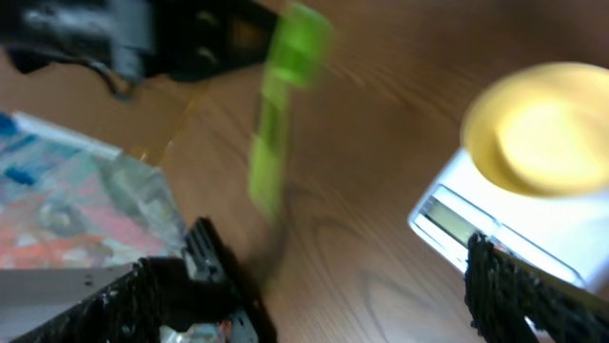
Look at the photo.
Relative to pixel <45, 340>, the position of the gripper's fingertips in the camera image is higher.
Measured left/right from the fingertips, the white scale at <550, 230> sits 22.1 cm to the right.
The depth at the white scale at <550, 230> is 27.2 cm.
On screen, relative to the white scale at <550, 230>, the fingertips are lower.
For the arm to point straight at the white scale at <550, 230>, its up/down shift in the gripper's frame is 9.0 cm down.
